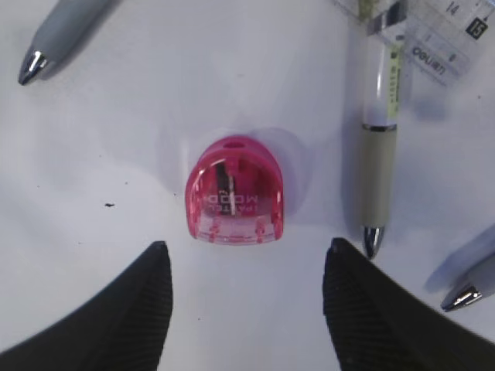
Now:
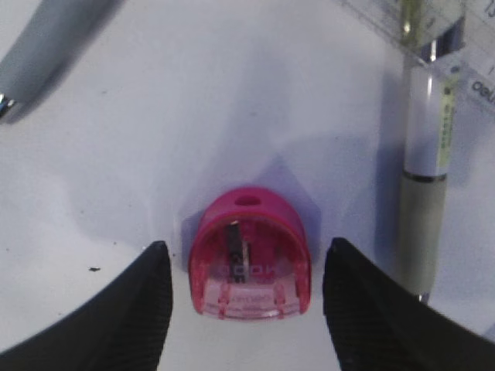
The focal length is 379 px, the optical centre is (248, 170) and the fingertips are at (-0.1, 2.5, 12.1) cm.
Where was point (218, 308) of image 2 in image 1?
[209, 234]
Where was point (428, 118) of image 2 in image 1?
[380, 78]
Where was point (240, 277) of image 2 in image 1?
[225, 205]
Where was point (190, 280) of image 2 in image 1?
[187, 211]
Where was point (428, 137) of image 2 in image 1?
[381, 94]
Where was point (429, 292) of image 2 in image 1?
[385, 225]
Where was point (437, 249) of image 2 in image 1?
[391, 186]
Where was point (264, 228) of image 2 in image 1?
[246, 166]
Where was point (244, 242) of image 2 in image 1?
[230, 177]
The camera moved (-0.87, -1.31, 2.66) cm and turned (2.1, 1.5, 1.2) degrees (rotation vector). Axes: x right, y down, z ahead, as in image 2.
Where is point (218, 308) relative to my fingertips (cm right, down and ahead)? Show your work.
Same point in image 1: (209, 234)
Lens distortion: small
With the camera's turn undone = (209, 234) rotated by (-2.1, -1.5, -1.2) degrees = (200, 250)
Disparity in y = 250 - 308 = -58 px
Pixels from centre = 250 - 170 = 80 px
Depth = (focal length × move down - pixels from centre × move ahead) / disparity = (379 × (-1.31) - 80 × 2.66) / (-58) = (-496.49 - 212.8) / (-58) = -709.29 / (-58) = 12.2 cm
Right of the camera = (x - centre x) × depth / focal length = (218 - 248) × 12.2 / 379 = -1.0 cm
Down from the camera = (y - centre y) × depth / focal length = (308 - 170) × 12.2 / 379 = 4.4 cm
From the fingertips = (right, down, depth) - fingertips = (-1.0, 4.4, 12.2) - (-0.1, 2.5, 12.1) = (-0.9, 1.9, 0.1) cm
Between the fingers? maybe
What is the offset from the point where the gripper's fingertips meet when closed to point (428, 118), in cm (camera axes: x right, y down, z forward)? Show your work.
Same point in image 1: (380, 78)
Lens distortion: small
With the camera's turn undone = (380, 78) rotated by (-2.1, -1.5, -1.2) degrees = (366, 91)
Disparity in x = 366 - 428 = -62 px
Pixels from centre = 366 - 248 = 118 px
Depth = (focal length × move right - pixels from centre × move ahead) / disparity = (379 × (-0.87) - 118 × 2.66) / (-62) = (-329.73 - 313.88) / (-62) = -643.61 / (-62) = 10.4 cm
Right of the camera = (x - centre x) × depth / focal length = (428 - 248) × 10.4 / 379 = 4.9 cm
Down from the camera = (y - centre y) × depth / focal length = (118 - 170) × 10.4 / 379 = -1.4 cm
From the fingertips = (right, down, depth) - fingertips = (4.9, -1.4, 10.4) - (-0.1, 2.5, 12.1) = (5.0, -3.9, -1.7) cm
Between the fingers? no
